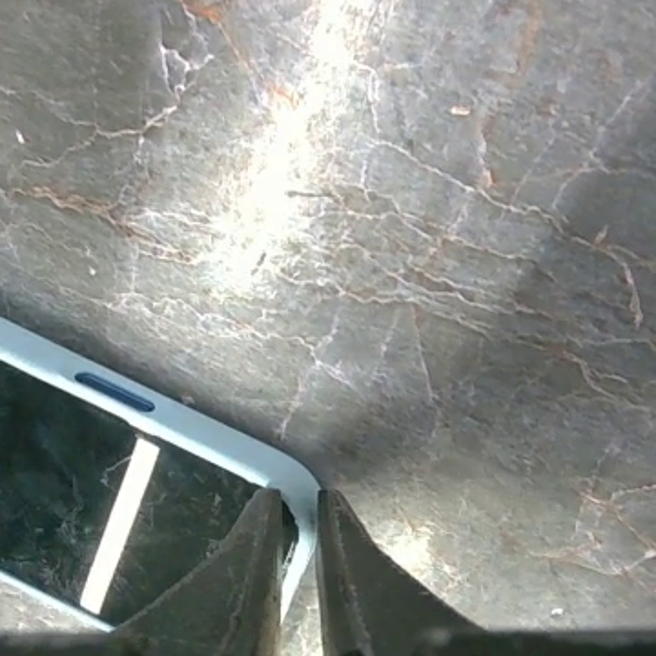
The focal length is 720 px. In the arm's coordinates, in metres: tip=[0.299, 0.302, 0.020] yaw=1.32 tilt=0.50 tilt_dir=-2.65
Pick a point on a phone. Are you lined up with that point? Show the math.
Phone: at (64, 478)
Where the gripper would land: (304, 500)
Error right in the picture ≈ -0.061 m
Error up in the picture ≈ -0.007 m (measured parallel to the ground, though from here the point appears above the landing spot)
Picture right, in the arm's axes = (cos(yaw), sin(yaw)) = (cos(1.32), sin(1.32)) = (0.248, 0.969)
Picture up, in the arm's axes = (-sin(yaw), cos(yaw)) = (-0.969, 0.248)
Move = error right · picture right + error up · picture up = -0.061 · (0.248, 0.969) + (-0.007) · (-0.969, 0.248) = (-0.008, -0.061) m
Target = tip + move = (0.299, 0.302) + (-0.008, -0.061) = (0.291, 0.241) m
Length of the move = √((-0.008)² + (-0.061)²) = 0.062 m
Lined up (within 0.02 m)? 0.062 ≥ 0.02, so no
